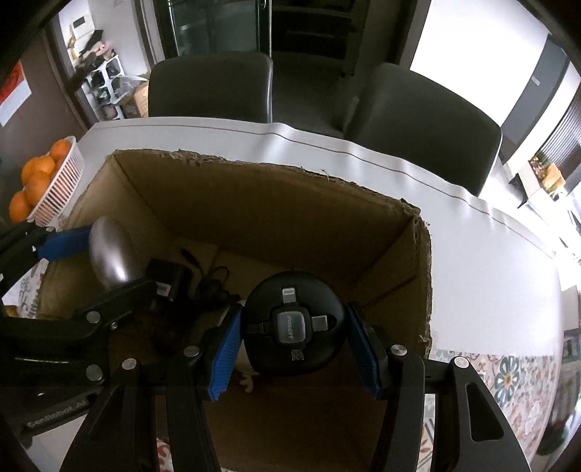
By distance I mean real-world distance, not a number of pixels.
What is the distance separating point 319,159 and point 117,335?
0.35m

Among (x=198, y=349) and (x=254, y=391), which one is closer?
(x=198, y=349)

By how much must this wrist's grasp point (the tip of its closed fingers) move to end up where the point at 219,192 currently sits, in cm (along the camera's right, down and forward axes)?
(-5.4, -7.7, 1.9)

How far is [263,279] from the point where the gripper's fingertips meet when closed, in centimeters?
11.7

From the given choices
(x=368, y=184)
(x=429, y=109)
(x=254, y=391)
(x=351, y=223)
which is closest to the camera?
(x=351, y=223)

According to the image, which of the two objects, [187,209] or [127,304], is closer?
[127,304]

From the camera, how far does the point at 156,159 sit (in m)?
0.13

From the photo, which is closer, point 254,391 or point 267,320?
point 267,320

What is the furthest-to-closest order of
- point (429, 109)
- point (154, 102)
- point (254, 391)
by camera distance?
point (154, 102) > point (429, 109) > point (254, 391)

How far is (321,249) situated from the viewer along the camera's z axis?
0.18 meters

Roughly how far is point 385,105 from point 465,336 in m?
0.49

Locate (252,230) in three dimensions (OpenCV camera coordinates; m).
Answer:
(-0.035, -0.017, 0.187)

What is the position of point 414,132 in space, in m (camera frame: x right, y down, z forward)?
(0.289, -0.280, 0.425)

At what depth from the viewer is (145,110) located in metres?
1.13

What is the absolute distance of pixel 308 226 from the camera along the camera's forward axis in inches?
6.21

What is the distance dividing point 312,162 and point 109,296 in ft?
1.04

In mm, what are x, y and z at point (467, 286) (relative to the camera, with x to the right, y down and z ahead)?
(255, 53, 254)

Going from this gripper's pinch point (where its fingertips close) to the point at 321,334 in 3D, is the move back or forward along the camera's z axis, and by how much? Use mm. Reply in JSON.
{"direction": "back", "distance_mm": 29}

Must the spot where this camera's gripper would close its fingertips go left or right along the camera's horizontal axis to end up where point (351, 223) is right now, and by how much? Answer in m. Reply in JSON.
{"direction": "right", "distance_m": 0.036}

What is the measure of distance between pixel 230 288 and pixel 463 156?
0.59 m

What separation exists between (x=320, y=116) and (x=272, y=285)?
68.04 inches

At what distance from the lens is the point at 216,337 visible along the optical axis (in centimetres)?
8.6

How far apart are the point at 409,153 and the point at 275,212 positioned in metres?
0.48

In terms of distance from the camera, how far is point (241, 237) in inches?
8.18

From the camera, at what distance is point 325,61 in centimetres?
204.7

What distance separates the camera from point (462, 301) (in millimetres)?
245

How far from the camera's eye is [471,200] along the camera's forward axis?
32.1cm
